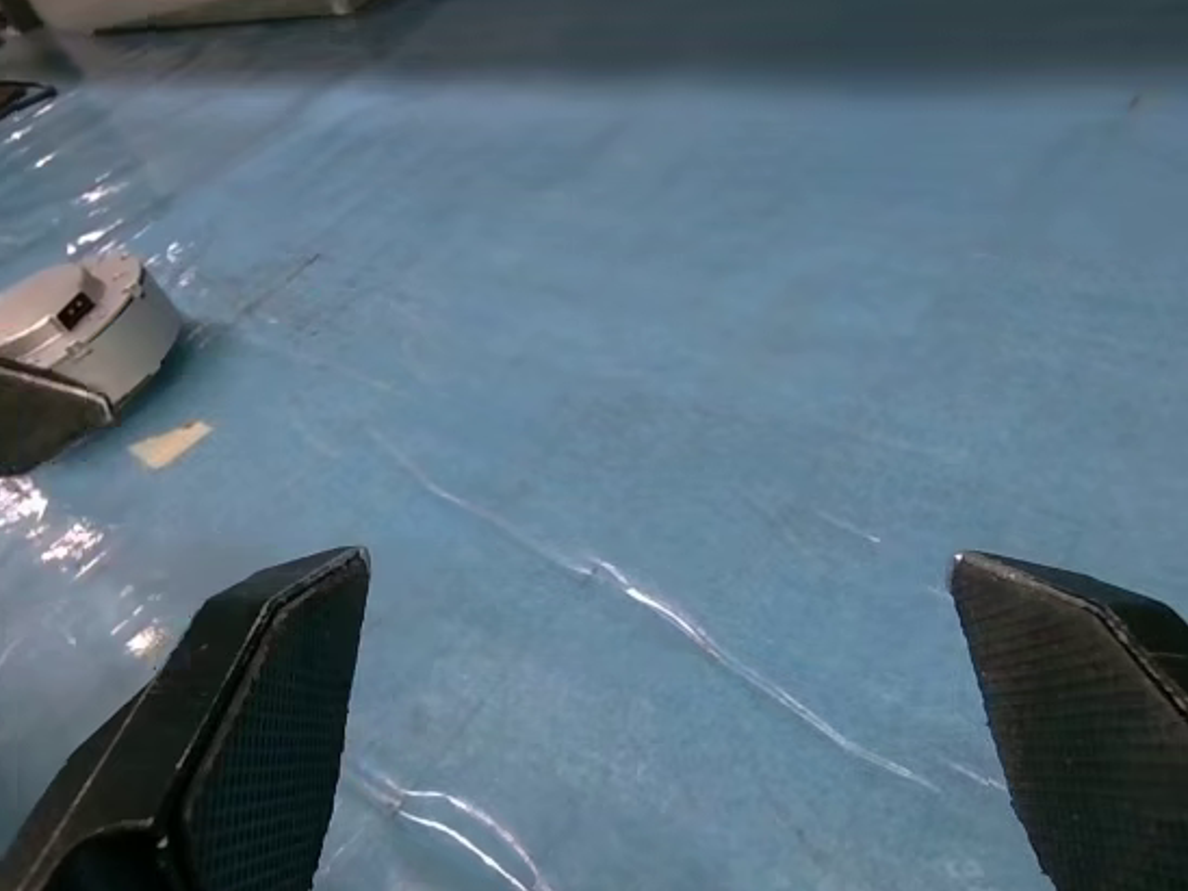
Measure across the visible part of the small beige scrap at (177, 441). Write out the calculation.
True size: about 2.9 cm
Edges: (139, 460), (209, 426)
Apparent size = sqrt((209 - 139)^2 + (460 - 426)^2) = 78 px
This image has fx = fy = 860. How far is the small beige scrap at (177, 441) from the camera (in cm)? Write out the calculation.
Depth = focal length * true size / apparent size = 860 * 2.9 / 78 = 32.0 cm
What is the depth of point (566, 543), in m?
0.225
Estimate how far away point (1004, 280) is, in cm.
25.0
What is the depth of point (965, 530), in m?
0.192
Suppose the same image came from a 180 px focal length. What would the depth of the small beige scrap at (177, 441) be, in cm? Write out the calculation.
Depth = focal length * true size / apparent size = 180 * 2.9 / 78 = 6.7 cm
